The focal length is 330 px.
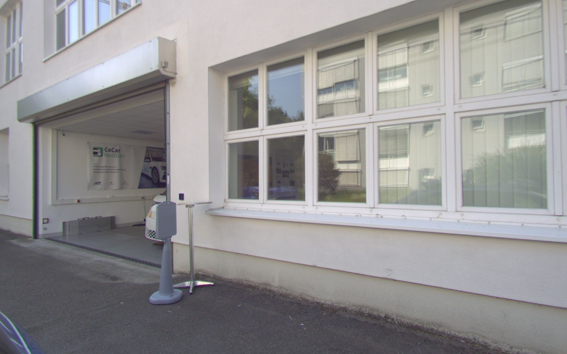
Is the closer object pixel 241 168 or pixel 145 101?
pixel 241 168

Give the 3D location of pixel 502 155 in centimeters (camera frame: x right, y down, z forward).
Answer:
(218, -21, 330)

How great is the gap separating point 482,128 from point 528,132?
1.24 ft

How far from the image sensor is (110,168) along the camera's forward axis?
10.7m

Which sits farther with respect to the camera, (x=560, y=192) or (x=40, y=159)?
(x=40, y=159)

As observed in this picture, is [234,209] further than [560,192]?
Yes

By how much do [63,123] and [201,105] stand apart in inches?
242

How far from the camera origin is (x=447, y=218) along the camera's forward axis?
323 cm

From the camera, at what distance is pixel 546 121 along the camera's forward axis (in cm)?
308

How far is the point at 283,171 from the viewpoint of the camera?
7851 mm

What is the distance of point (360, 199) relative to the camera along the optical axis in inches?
149

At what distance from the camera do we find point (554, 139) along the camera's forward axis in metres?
3.06

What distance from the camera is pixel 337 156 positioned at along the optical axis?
8.92 m

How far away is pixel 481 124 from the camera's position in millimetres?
3348

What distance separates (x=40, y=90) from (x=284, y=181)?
278 inches

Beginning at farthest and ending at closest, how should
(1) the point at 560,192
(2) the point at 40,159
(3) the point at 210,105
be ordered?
(2) the point at 40,159 > (3) the point at 210,105 > (1) the point at 560,192

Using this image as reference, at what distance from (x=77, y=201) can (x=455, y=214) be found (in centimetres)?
1033

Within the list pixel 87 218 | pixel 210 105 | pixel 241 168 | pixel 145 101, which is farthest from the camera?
pixel 87 218

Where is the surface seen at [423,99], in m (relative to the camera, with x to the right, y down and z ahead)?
(1.56, -0.84, 3.66)

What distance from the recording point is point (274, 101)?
252 inches

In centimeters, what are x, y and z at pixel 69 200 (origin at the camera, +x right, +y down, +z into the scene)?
(-639, 69, 965)

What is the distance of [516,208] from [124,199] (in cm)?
1101

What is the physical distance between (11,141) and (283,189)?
900cm
